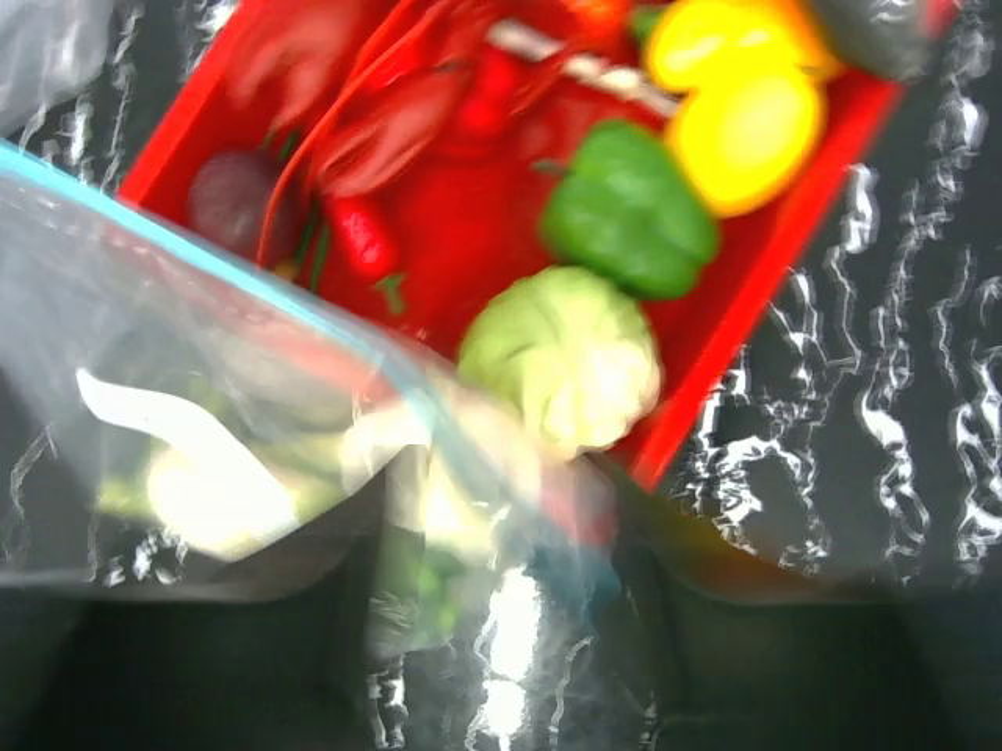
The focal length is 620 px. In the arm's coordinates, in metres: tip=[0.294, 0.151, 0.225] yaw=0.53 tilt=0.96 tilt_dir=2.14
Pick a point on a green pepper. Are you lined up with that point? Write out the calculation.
Green pepper: pixel (623, 218)
Going straight down, the gripper lands at: (524, 448)
Gap right in the picture ≈ 0.050 m
Gap up in the picture ≈ 0.110 m
Picture right, in the arm's axes = (cos(yaw), sin(yaw)) = (cos(0.53), sin(0.53)) = (0.863, 0.506)
Picture up, in the arm's axes = (-sin(yaw), cos(yaw)) = (-0.506, 0.863)
Move = gap right × picture right + gap up × picture up = 0.050 × (0.863, 0.506) + 0.110 × (-0.506, 0.863) = (-0.013, 0.120) m
Target = tip + move = (0.294, 0.151) + (-0.013, 0.120) = (0.281, 0.271) m
Length of the move = √((-0.013)² + 0.120²) = 0.121 m
Lined up (within 0.02 m)? 0.121 ≥ 0.02, so no
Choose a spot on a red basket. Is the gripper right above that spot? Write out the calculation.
Red basket: pixel (464, 218)
Going straight down, the gripper lands at: (524, 448)
Gap right in the picture ≈ -0.034 m
Gap up in the picture ≈ 0.136 m
Picture right, in the arm's axes = (cos(yaw), sin(yaw)) = (cos(0.53), sin(0.53)) = (0.863, 0.506)
Picture up, in the arm's axes = (-sin(yaw), cos(yaw)) = (-0.506, 0.863)
Move = gap right × picture right + gap up × picture up = -0.034 × (0.863, 0.506) + 0.136 × (-0.506, 0.863) = (-0.098, 0.100) m
Target = tip + move = (0.294, 0.151) + (-0.098, 0.100) = (0.196, 0.251) m
Length of the move = √((-0.098)² + 0.100²) = 0.140 m
Lined up (within 0.02 m)? 0.140 ≥ 0.02, so no
